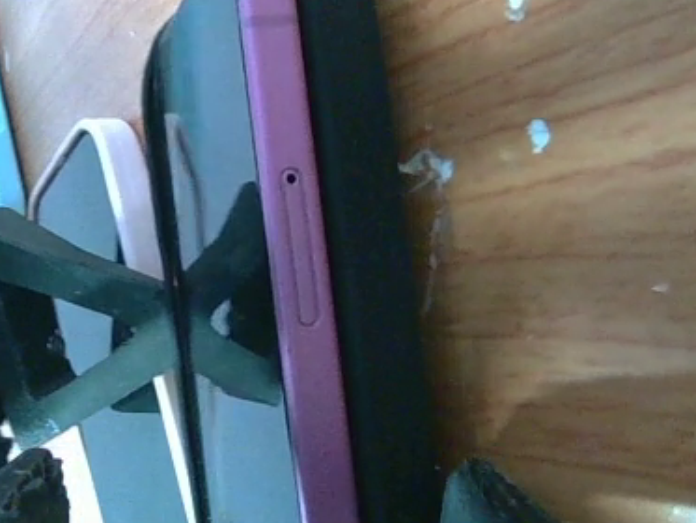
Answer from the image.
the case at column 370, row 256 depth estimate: 9.8cm
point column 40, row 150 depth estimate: 27.1cm
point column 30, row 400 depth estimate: 18.0cm
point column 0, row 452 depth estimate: 10.7cm
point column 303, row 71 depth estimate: 9.6cm
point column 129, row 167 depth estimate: 16.8cm
